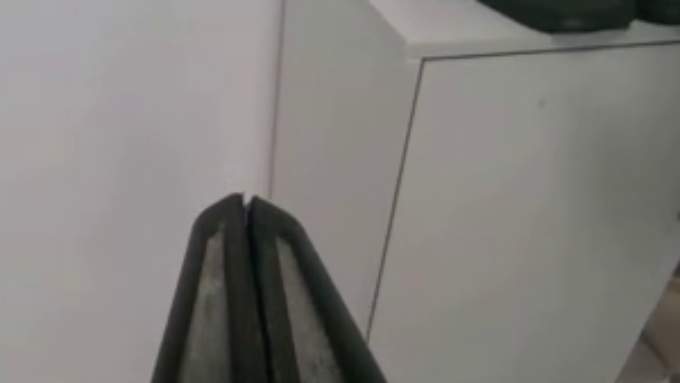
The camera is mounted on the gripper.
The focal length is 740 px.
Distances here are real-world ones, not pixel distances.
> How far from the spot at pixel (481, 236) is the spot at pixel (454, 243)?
1.5 cm.
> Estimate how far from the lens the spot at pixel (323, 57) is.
46.5 cm.
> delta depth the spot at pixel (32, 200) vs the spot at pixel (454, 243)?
15.6 cm.
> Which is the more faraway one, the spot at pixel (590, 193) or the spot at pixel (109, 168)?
The spot at pixel (109, 168).
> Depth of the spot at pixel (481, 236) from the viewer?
41.8 cm.
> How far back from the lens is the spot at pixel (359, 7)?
39.8 cm.
